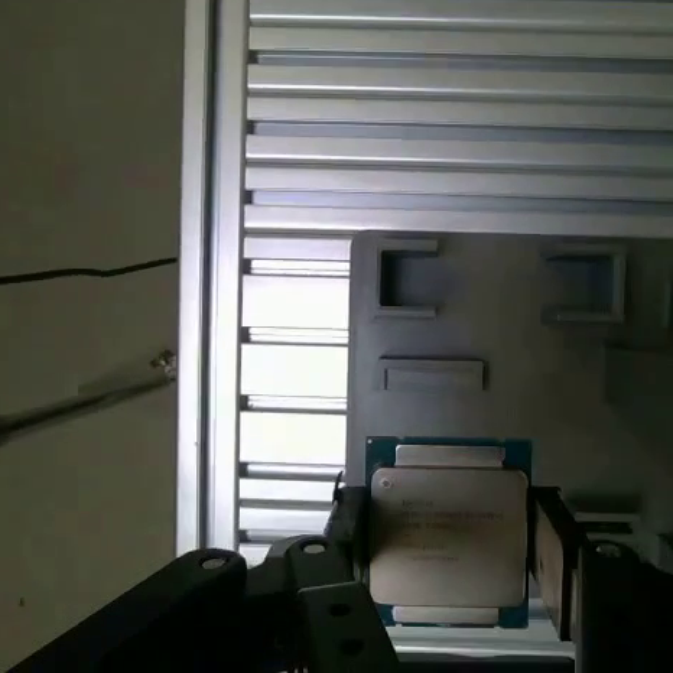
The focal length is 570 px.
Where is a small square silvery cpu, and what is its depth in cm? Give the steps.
Position in the image: (448, 520)
Edges: (445, 624), (448, 439)
Apparent size = sqrt((448 - 445)^2 + (624 - 439)^2) = 185 px
True size ≈ 5.0 cm
Depth = focal length * true size / apparent size = 570 * 5.0 / 185 = 15.4 cm
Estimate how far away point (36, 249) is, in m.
1.179
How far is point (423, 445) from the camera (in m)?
0.160
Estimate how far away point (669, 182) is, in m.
0.323
